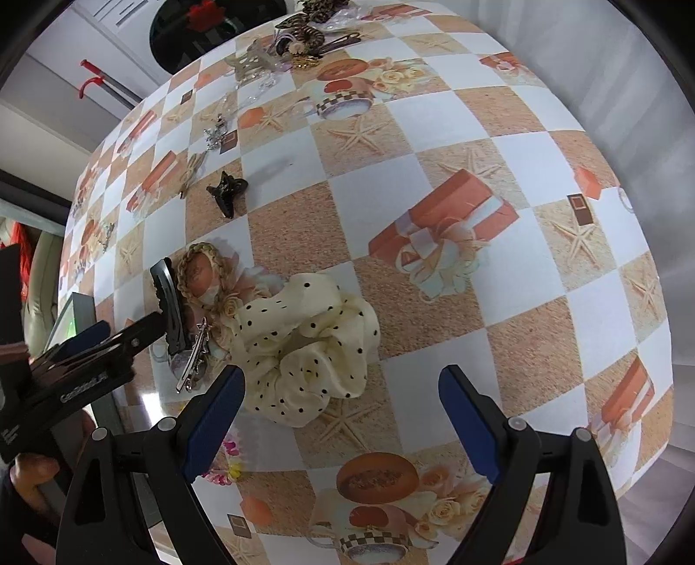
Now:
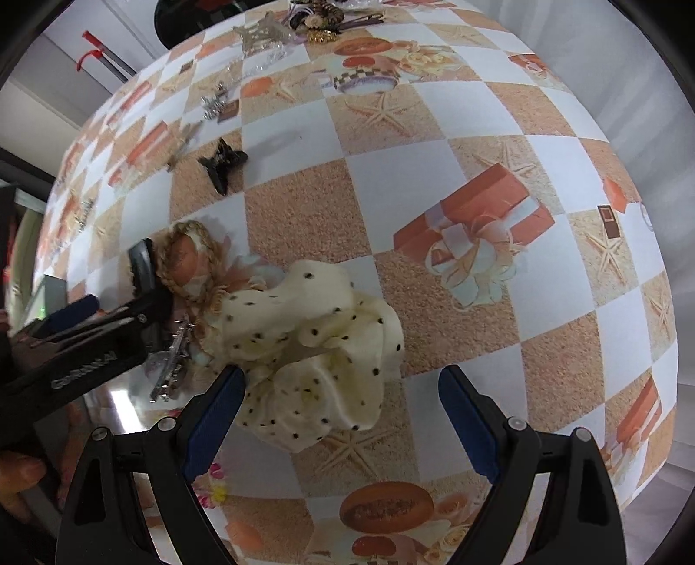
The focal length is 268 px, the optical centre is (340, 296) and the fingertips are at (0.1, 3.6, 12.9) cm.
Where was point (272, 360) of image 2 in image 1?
[278, 352]
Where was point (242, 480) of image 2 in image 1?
[254, 456]
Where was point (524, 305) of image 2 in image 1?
[488, 294]
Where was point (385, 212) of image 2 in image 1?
[361, 224]
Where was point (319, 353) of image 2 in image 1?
[317, 340]
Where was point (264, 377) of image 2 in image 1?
[272, 366]
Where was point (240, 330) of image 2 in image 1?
[258, 331]
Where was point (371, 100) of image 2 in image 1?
[348, 124]
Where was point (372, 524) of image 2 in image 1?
[364, 494]
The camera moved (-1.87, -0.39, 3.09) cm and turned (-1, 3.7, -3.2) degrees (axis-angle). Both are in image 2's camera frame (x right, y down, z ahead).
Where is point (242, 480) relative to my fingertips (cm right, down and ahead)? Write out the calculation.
Same point in image 1: (254, 456)
Lens distortion: too large to triangulate
Estimated depth: about 12.8 cm
Right of the camera: about -6.0 cm
Down from the camera: about 11.2 cm
Offset = (right, down, depth) - fingertips = (-6.0, 11.2, 12.8) - (0.1, 3.6, 12.9) = (-6.1, 7.6, -0.1) cm
Between the fingers? no
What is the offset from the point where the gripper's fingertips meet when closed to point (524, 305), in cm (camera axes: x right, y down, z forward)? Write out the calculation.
Same point in image 1: (488, 294)
Lens distortion: too large to triangulate
Estimated depth: about 11.9 cm
Right of the camera: about 9.9 cm
Down from the camera: about 0.4 cm
Offset = (right, down, depth) - fingertips = (9.9, 0.4, 11.9) - (0.1, 3.6, 12.9) = (9.8, -3.2, -1.0) cm
Between the fingers? no
